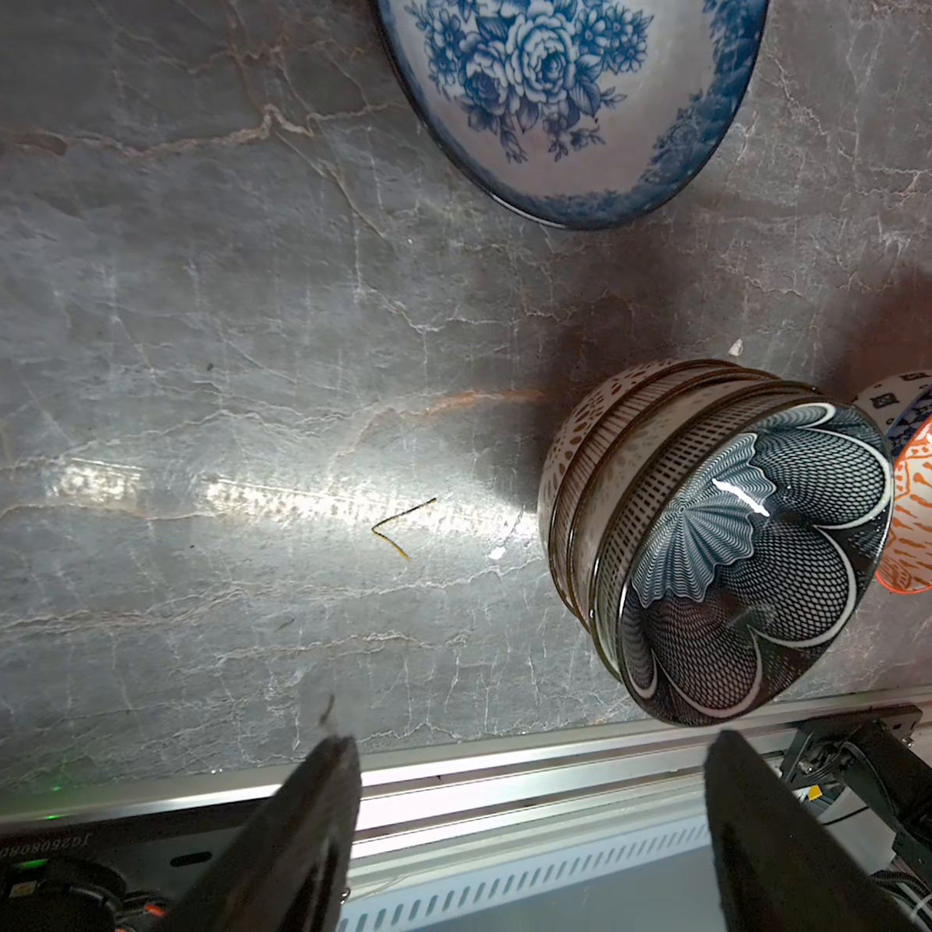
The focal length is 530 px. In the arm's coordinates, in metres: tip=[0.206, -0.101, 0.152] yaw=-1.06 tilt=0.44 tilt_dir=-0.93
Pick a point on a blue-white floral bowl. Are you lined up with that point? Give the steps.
Blue-white floral bowl: pixel (579, 102)
Spot straight below the gripper: (381, 459)
Error right in the picture ≈ 0.080 m
Error up in the picture ≈ 0.118 m
Picture right, in the arm's axes = (cos(yaw), sin(yaw)) = (cos(-1.06), sin(-1.06)) = (0.489, -0.872)
Picture up, in the arm's axes = (-sin(yaw), cos(yaw)) = (0.872, 0.489)
Move = error right × picture right + error up × picture up = 0.080 × (0.489, -0.872) + 0.118 × (0.872, 0.489) = (0.142, -0.012) m
Goal = tip + move = (0.206, -0.101) + (0.142, -0.012) = (0.348, -0.113) m
Length of the move = √(0.142² + (-0.012)²) = 0.143 m
Lined up (within 0.02 m)? 0.143 ≥ 0.02, so no
